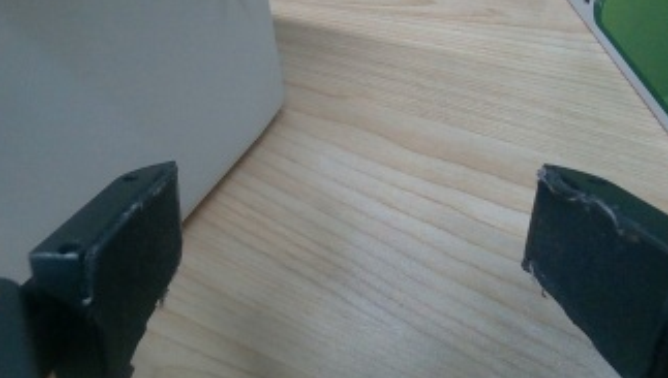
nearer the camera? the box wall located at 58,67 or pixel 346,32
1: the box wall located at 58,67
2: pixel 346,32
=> 1
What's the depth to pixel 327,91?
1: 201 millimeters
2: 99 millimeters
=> 1
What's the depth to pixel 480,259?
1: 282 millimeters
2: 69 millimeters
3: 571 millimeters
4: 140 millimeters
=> 4
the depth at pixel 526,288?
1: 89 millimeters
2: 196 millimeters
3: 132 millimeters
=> 3
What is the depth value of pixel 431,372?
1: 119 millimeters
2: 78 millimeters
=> 1
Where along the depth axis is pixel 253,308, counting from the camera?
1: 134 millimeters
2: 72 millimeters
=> 1
